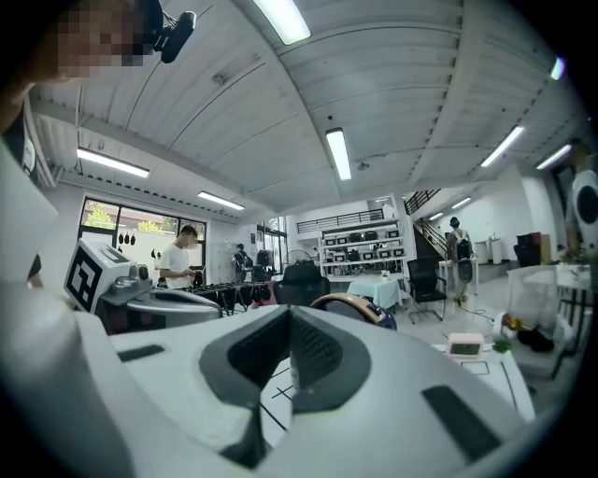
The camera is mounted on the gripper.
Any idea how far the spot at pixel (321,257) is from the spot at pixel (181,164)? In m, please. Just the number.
3.383
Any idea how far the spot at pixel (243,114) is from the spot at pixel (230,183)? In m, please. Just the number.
1.642
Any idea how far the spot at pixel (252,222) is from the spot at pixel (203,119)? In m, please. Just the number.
3.414
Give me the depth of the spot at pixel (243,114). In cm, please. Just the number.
129.7
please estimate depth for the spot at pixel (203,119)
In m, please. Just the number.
1.244
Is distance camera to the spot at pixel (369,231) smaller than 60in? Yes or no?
no
